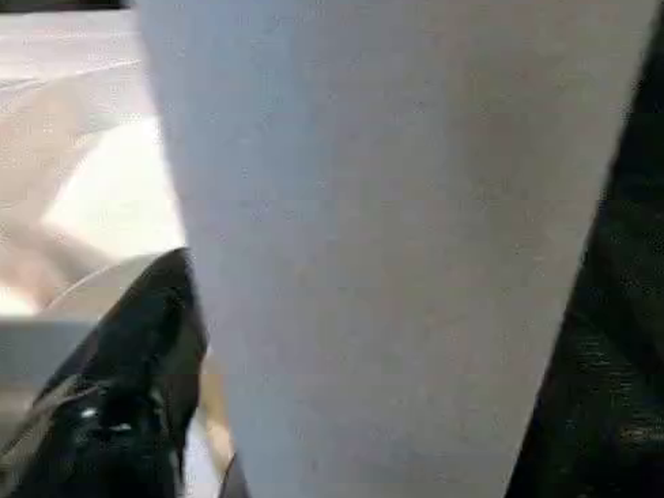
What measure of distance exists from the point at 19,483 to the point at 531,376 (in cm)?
5.7

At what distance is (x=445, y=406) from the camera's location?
6.5 cm

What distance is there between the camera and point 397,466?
0.071 meters

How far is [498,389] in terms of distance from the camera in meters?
0.063

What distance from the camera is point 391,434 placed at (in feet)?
0.223

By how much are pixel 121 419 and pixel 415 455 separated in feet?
0.121

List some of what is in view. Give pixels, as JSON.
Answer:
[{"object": "tilted leg", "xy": [403, 188]}]

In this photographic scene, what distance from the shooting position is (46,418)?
59 millimetres

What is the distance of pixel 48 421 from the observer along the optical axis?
5.9 cm

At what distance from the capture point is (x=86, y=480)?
0.059m

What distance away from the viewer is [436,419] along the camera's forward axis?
0.216 feet

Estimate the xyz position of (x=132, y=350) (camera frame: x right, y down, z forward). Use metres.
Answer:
(-0.026, 0.013, 0.069)

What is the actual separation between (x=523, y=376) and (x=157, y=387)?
4.4cm

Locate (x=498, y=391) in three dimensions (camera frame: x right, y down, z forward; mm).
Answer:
(19, 17, 63)
